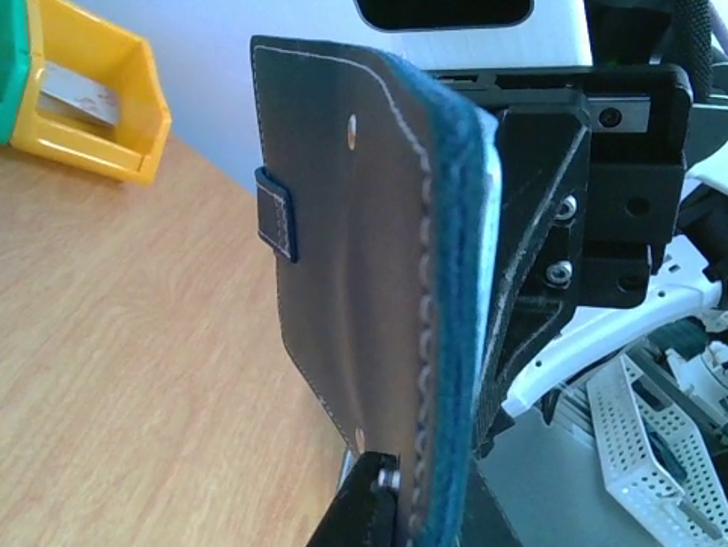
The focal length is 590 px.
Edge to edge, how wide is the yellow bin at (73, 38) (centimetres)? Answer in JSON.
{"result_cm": 11.8}

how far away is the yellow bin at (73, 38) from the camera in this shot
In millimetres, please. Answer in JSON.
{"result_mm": 587}

